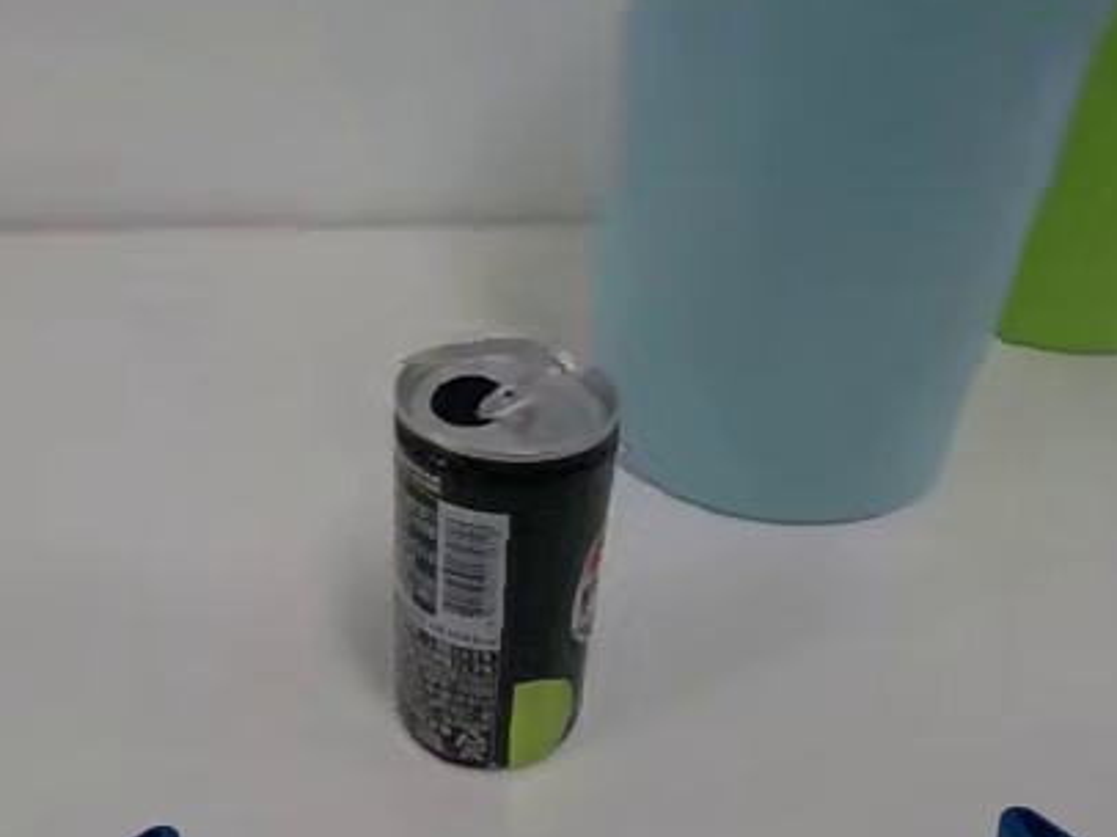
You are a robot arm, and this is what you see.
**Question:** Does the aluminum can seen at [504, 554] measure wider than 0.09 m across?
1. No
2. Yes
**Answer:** 1.

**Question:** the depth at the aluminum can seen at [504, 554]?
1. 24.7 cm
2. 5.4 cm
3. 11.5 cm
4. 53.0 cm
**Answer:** 1.

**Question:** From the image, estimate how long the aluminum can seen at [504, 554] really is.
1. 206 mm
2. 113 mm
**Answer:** 2.

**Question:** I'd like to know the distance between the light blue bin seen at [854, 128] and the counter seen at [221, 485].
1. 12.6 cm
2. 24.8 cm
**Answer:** 2.

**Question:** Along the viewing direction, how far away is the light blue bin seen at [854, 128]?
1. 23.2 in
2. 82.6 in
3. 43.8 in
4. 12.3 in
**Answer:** 4.

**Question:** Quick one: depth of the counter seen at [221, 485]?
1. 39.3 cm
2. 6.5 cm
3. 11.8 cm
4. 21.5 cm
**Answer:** 1.

